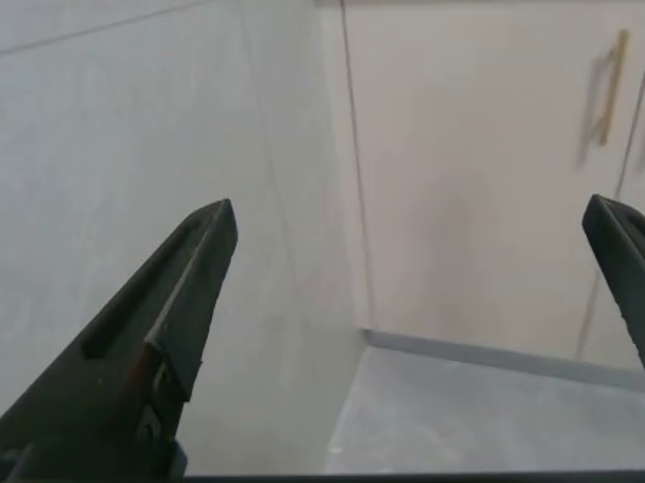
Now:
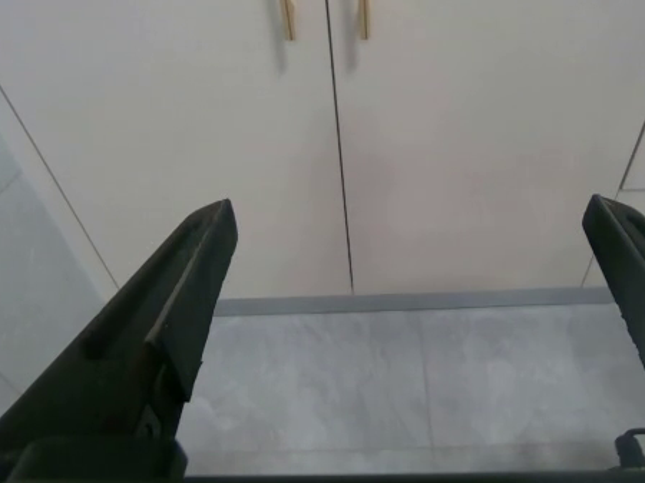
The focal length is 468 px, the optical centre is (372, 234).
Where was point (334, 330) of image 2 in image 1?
[546, 390]
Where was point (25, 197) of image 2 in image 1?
[344, 238]
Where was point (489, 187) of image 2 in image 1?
out of view
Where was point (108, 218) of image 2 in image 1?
[394, 262]
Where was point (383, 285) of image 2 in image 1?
[608, 356]
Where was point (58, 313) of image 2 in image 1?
[341, 331]
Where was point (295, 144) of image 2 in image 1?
[571, 222]
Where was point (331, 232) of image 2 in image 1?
[576, 300]
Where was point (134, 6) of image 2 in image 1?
[482, 111]
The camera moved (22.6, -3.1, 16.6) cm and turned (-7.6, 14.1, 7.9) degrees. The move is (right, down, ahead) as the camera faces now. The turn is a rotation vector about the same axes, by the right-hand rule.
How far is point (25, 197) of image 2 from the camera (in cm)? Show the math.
In image 1: (344, 238)
Lens distortion: small
With the camera's turn undone = (344, 238) rotated by (7.6, -14.1, -7.9) degrees = (220, 187)
Disparity in x = 220 − 25 = 195 px
Pixels from centre = 220 − 372 = -152 px
Depth = (focal length × move right − pixels from centre × move ahead) ÷ disparity = (468 × 22.6 − (-152) × 16.6) ÷ 195 = (10576.8 − (-2523.2)) ÷ 195 = 13100 ÷ 195 = 67.2 cm
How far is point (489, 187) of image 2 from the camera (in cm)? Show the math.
In image 1: out of view, so can't triangulate
Depth by eye ≈ 69.8 cm
